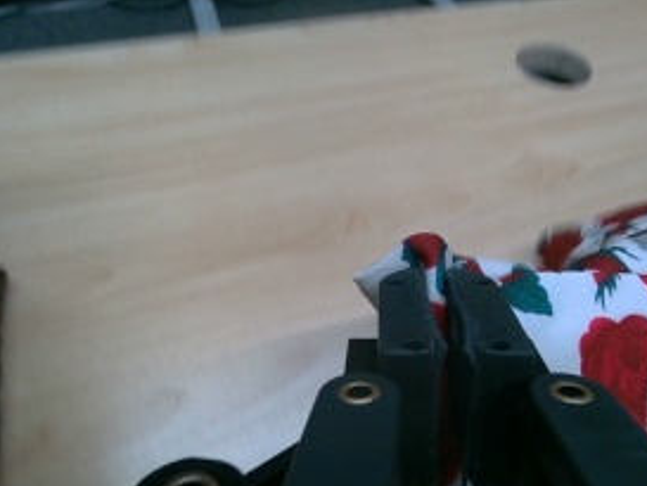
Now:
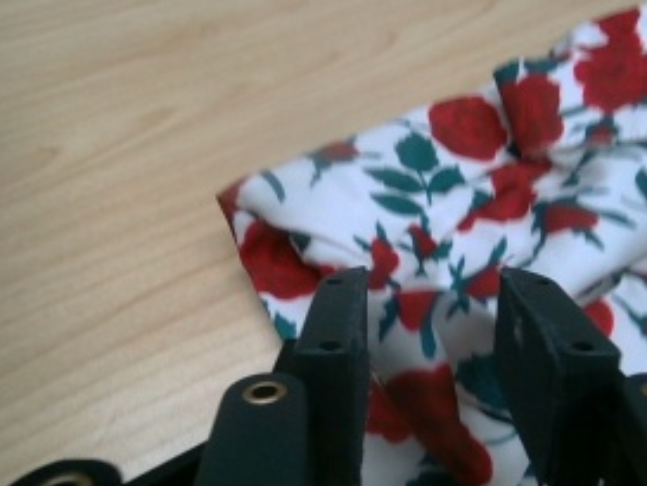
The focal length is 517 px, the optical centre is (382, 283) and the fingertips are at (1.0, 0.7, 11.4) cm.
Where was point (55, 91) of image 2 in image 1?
[177, 292]
